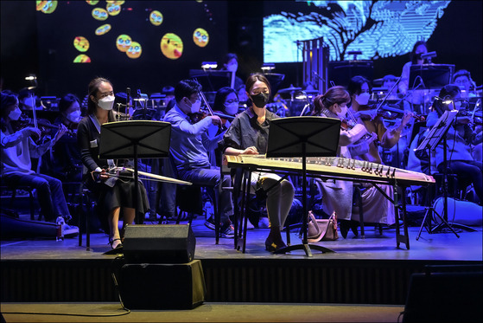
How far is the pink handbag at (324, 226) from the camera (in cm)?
922.6
